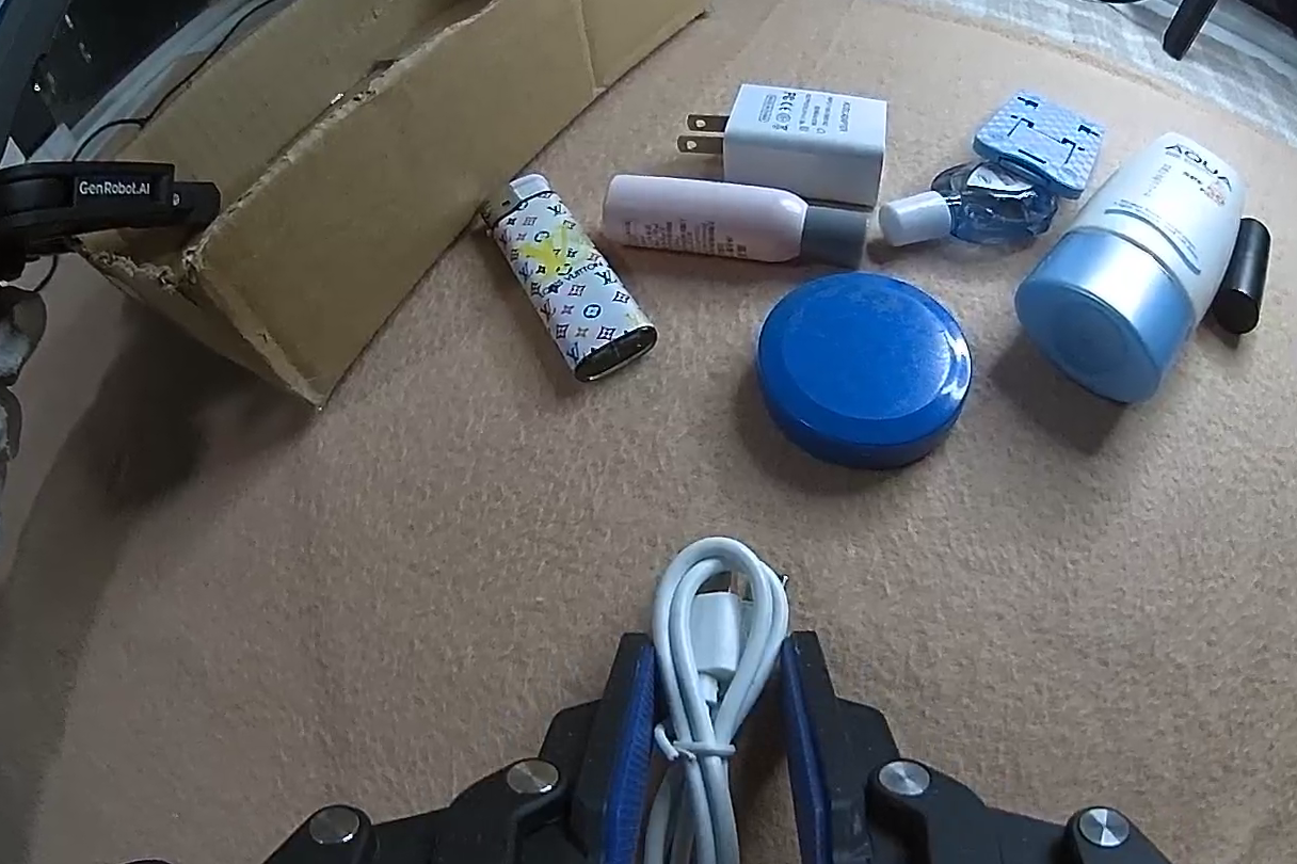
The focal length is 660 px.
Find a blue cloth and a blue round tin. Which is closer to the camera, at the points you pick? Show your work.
Blue cloth: at (1039, 139), depth: about 17.3 cm
Blue round tin: at (863, 372), depth: about 14.1 cm
Comparison: 14.1 < 17.3
Answer: blue round tin
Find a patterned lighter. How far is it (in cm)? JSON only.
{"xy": [569, 281], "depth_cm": 16.4}
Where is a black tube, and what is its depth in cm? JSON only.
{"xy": [1245, 274], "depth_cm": 15.0}
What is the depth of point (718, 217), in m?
0.16
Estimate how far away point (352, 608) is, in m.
0.14
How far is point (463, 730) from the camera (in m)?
0.13
